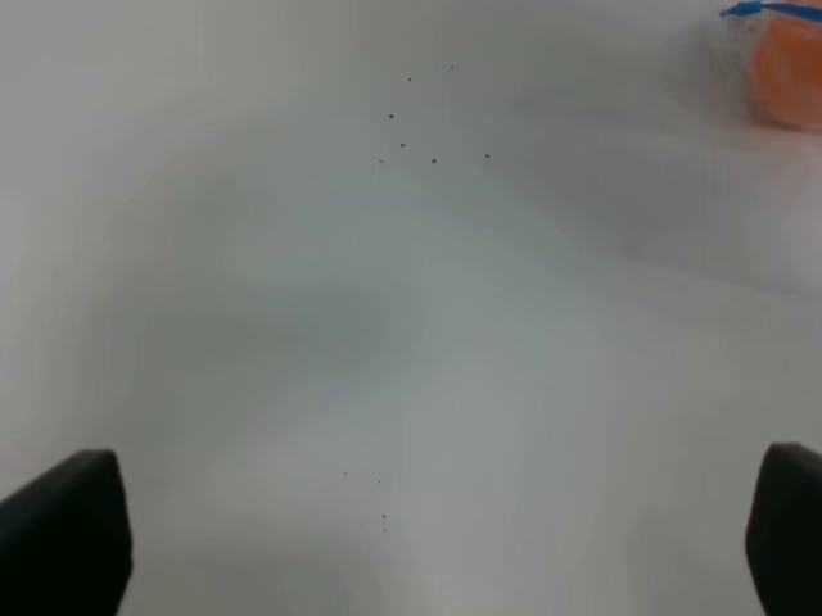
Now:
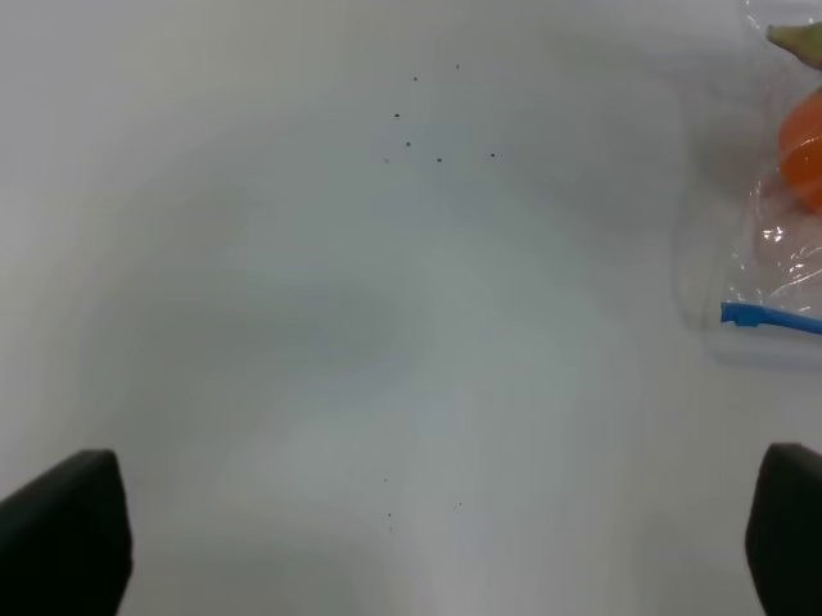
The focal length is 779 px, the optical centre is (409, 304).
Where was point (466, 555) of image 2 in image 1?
[459, 555]
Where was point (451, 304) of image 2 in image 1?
[443, 305]
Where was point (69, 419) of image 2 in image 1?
[62, 421]
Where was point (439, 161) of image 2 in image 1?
[434, 161]
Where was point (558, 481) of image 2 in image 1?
[550, 482]
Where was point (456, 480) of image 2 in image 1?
[449, 481]
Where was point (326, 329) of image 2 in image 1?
[319, 330]
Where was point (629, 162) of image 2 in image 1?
[621, 163]
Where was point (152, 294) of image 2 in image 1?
[144, 296]
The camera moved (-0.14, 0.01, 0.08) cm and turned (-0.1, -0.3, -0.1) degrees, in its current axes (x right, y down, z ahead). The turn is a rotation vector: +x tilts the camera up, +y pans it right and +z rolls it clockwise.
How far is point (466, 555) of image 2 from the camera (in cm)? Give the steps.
In image 1: (459, 555)
Lens distortion: small
Without the rotation = (459, 555) rotated by (0.1, 0.3, 0.1) degrees = (463, 554)
Disparity in x = 463 − 466 = -3 px, too small to triangulate
Depth by eye ≈ 35.0 cm
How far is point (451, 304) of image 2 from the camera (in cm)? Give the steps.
In image 1: (443, 305)
Lens distortion: small
Without the rotation = (443, 305) rotated by (0.1, 0.3, 0.1) degrees = (447, 304)
Disparity in x = 447 − 451 = -4 px, too small to triangulate
Depth by eye ≈ 42.1 cm
